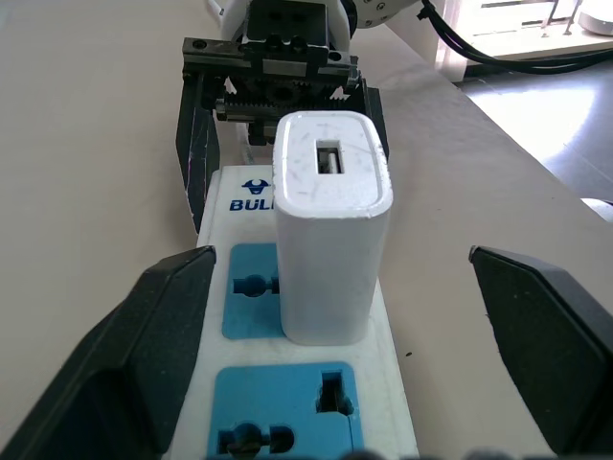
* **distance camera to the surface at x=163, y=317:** 0.069m
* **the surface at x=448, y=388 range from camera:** 0.124m
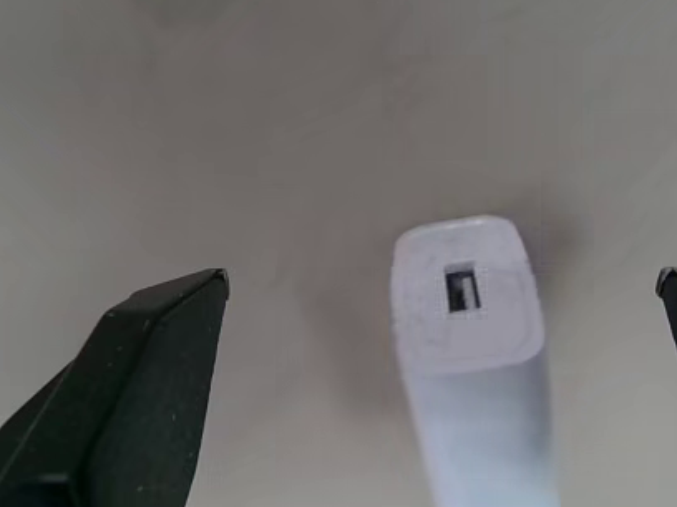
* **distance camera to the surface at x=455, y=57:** 0.100m
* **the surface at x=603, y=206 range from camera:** 0.113m
